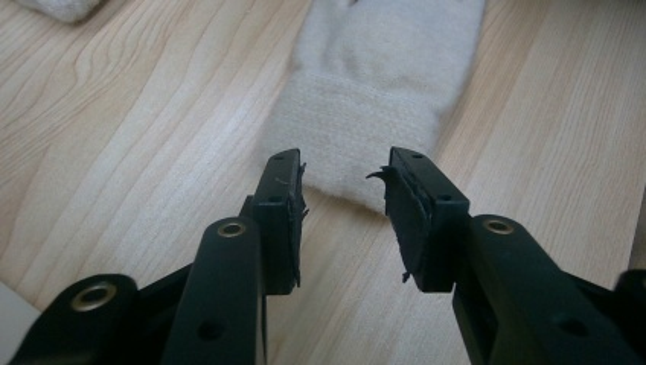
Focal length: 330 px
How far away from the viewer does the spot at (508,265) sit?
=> 6.2 centimetres.
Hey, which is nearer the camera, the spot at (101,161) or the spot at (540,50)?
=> The spot at (101,161).
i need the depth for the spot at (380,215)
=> 15.0 centimetres.
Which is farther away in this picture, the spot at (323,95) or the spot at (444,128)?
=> The spot at (444,128).
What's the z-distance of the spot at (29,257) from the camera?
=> 13.0 centimetres.
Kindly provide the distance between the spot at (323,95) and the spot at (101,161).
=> 10.5 centimetres.
